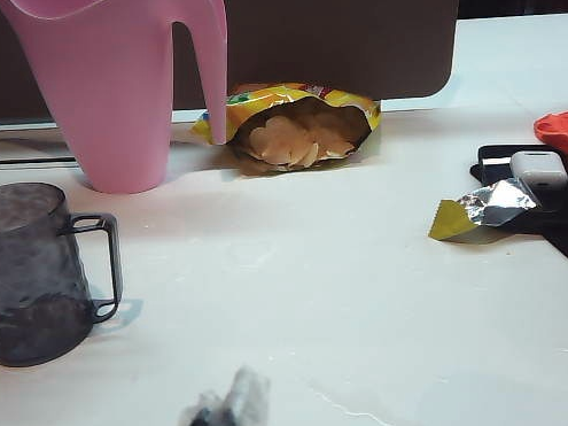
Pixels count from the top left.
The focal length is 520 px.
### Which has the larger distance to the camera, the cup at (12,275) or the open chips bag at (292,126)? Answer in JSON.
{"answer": "open chips bag"}

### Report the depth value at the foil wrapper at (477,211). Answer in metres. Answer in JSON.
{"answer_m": 0.434}

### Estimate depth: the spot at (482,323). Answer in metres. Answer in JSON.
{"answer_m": 0.349}

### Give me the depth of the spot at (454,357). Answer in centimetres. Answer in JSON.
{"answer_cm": 32.3}

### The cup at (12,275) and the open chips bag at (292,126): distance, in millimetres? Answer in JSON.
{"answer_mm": 382}

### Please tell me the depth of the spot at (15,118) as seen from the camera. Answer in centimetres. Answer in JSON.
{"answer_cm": 77.0}

